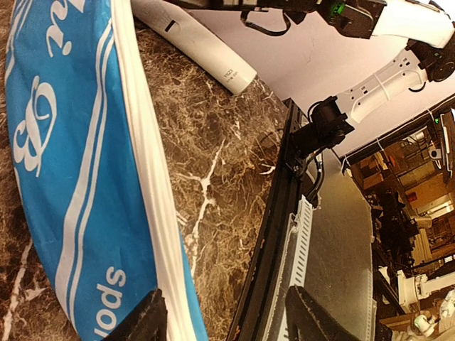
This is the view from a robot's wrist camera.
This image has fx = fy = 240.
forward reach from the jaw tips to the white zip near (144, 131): 6.7cm
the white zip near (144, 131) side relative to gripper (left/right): Left
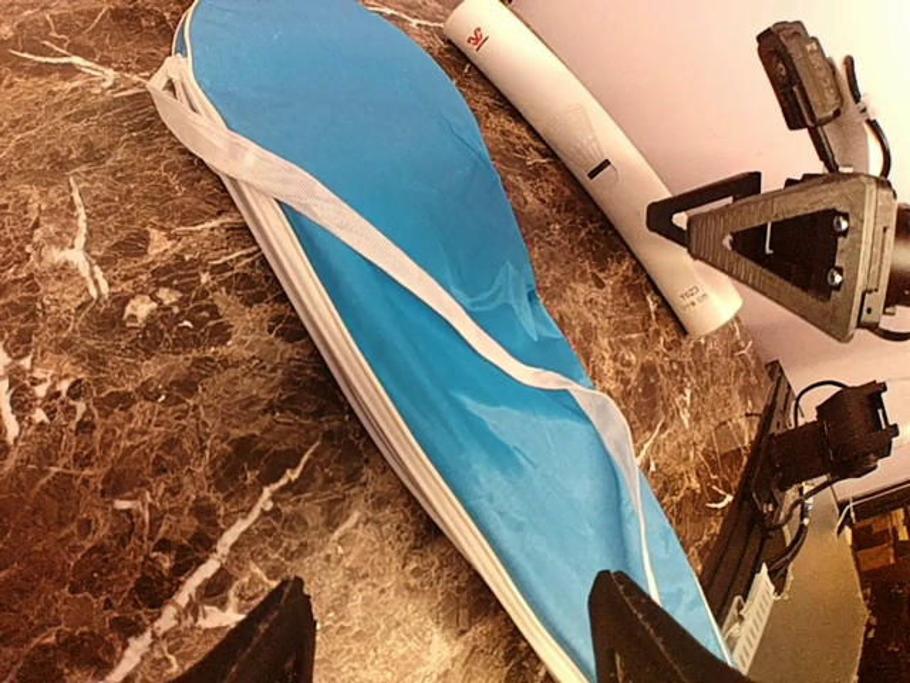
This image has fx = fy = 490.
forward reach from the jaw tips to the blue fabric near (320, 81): 24.7cm
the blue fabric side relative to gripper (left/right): Left
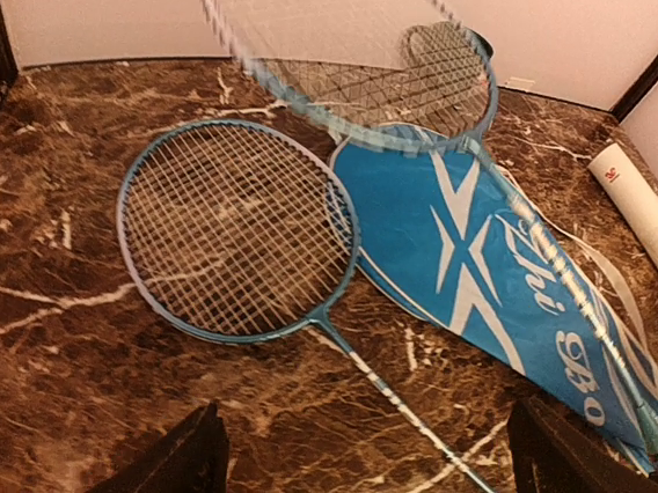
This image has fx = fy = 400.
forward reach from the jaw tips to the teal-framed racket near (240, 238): 23.5cm
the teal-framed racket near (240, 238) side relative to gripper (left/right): Left
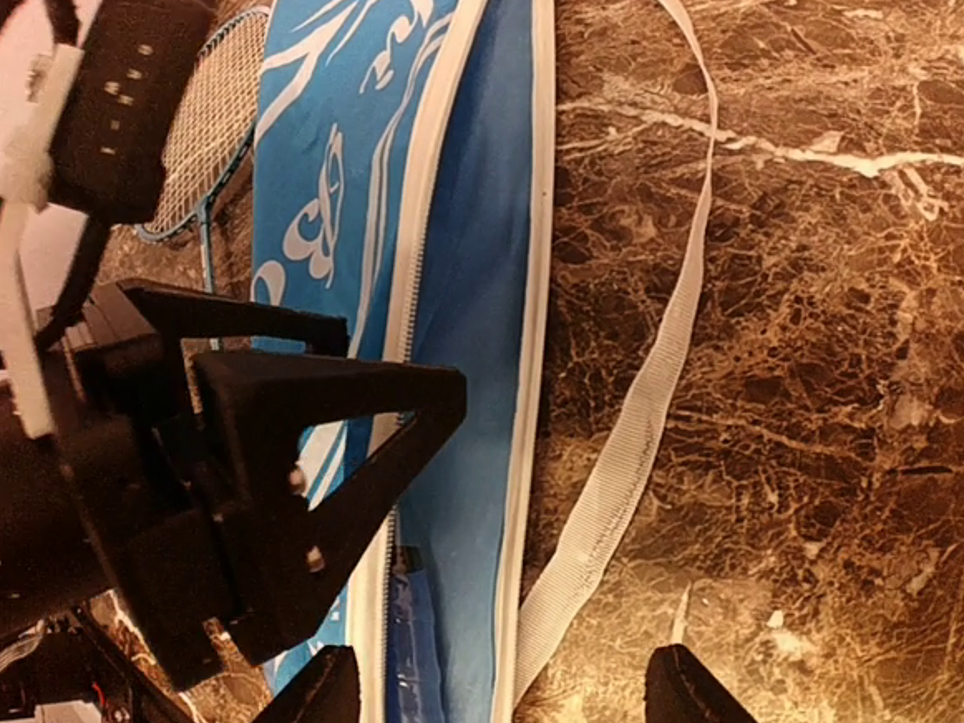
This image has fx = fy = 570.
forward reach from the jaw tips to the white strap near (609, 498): 9.0cm
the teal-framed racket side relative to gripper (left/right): Left
